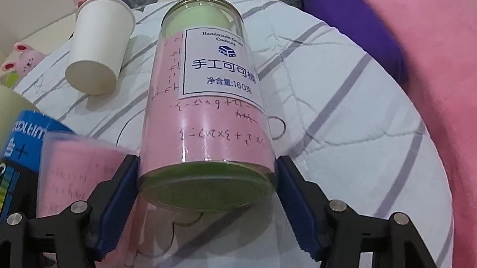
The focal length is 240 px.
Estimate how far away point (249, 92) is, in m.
0.112
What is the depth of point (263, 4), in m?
0.248
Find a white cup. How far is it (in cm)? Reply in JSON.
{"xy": [106, 23], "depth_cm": 21.3}
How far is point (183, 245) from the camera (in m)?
0.117
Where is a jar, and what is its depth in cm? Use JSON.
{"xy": [205, 152], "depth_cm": 8.6}
